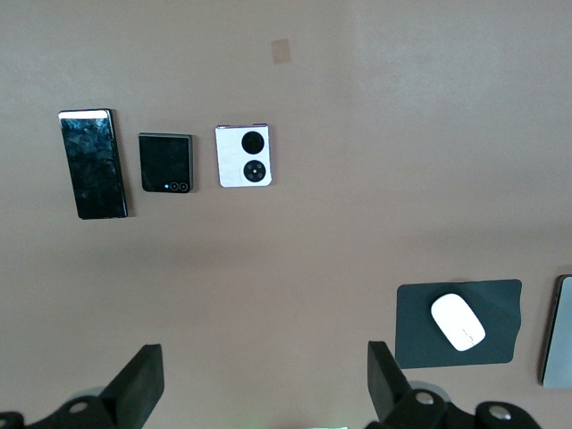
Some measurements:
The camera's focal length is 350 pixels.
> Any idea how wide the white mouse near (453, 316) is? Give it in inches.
roughly 2.2 inches
